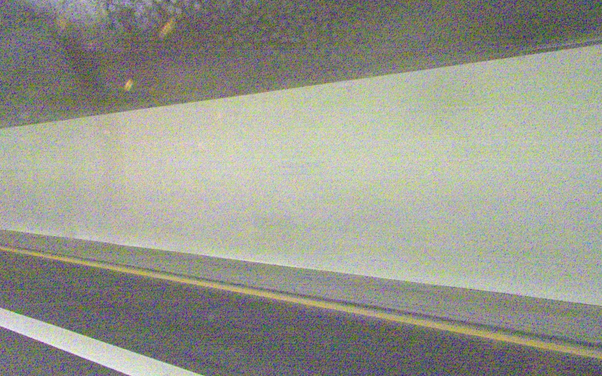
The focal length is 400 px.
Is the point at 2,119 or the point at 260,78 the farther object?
the point at 2,119

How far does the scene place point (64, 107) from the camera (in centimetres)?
966

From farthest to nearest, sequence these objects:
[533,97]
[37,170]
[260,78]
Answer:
[37,170] → [260,78] → [533,97]

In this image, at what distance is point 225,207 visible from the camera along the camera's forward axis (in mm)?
7711

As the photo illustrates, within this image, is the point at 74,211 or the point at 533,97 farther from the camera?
the point at 74,211

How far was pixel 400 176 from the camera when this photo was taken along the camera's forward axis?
6227 millimetres

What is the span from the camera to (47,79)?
31.1ft

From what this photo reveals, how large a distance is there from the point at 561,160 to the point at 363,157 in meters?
2.58

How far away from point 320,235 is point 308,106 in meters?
2.10

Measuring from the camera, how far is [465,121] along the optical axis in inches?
226

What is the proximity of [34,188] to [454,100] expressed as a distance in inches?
445

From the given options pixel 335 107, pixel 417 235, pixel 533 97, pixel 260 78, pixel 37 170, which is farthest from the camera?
pixel 37 170

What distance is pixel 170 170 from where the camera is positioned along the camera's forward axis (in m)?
8.50

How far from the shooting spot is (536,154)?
17.8ft

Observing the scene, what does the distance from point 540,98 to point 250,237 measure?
16.1 feet

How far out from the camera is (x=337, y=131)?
6.61m

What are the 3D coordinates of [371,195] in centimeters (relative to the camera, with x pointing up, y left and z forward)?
(-12, -111, 640)

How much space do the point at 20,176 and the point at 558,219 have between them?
1320cm

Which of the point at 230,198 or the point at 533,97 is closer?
the point at 533,97

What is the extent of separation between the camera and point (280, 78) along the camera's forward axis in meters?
6.77

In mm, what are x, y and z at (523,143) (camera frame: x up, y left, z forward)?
(579, -2921, 5480)

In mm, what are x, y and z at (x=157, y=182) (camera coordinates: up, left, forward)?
(127, 3229, 8671)

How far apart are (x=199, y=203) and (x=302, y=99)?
3035mm
